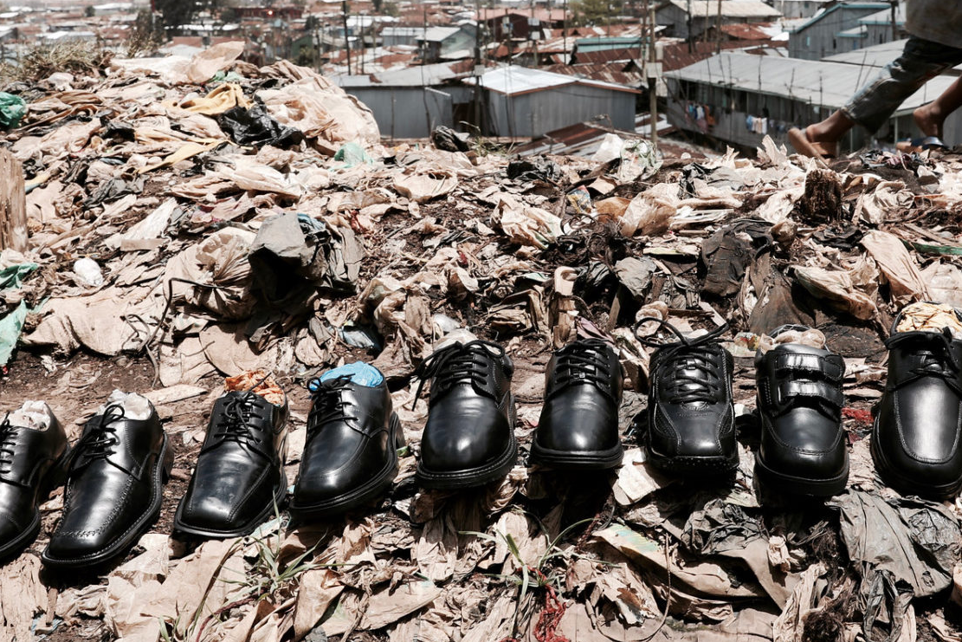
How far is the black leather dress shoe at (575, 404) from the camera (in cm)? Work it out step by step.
Edge pixels: (580, 339), (579, 469)
Real size across the view ≈ 35.0 cm
Apparent size = sqrt((580 - 579)^2 + (469 - 339)^2) = 130 px
Focal length ≈ 920 px
Distance = focal length * real size / apparent size = 920 * 35.0 / 130 = 247.7 cm
